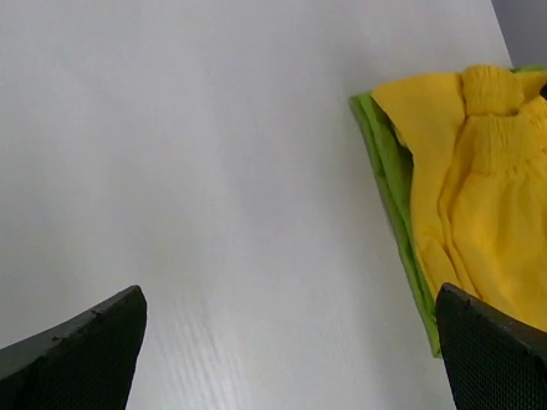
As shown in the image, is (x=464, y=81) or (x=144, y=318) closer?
(x=144, y=318)

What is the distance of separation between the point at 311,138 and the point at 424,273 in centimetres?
15.8

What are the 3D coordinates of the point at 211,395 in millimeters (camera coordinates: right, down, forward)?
(-44, 134, 338)

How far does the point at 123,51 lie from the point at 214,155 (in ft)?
0.332

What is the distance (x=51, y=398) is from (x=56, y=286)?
0.780 ft

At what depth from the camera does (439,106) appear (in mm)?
478

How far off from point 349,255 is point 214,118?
16.2cm

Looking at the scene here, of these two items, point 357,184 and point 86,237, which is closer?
point 86,237

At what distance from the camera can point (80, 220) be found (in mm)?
330

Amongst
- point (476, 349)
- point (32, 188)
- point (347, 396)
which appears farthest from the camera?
point (347, 396)

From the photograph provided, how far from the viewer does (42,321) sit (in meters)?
0.303

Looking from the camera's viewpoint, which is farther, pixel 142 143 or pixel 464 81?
pixel 464 81

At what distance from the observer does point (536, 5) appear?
64.0cm

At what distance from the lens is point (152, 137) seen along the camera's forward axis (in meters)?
0.370

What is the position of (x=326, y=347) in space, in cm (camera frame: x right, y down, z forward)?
(4.2, 11.5, 39.0)

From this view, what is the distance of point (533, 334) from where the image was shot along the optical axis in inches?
4.00

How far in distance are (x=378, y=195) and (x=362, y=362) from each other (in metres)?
0.154

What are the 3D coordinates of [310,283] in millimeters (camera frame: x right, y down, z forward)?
(29, 64, 399)

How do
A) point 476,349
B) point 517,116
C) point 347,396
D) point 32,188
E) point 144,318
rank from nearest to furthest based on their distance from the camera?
point 476,349, point 144,318, point 32,188, point 347,396, point 517,116

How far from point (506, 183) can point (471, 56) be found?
0.207 m

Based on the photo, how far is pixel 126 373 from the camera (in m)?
0.136

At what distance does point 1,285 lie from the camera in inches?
11.77

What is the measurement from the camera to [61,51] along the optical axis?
1.168ft
